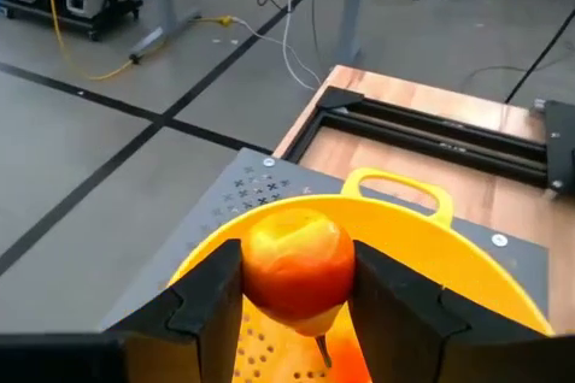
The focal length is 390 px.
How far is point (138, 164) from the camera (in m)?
1.764
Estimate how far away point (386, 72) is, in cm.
227.6
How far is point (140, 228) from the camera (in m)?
1.514
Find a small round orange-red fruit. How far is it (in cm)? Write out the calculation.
Position in the image: (295, 261)
Opposite edges: (245, 235), (347, 295)
Size in pixels = √((347 - 245)² + (295 - 235)²) = 118 px
True size ≈ 2.8 cm
Distance from the camera = focal length × true size / size in pixels = 390 × 2.8 / 118 = 9.3 cm
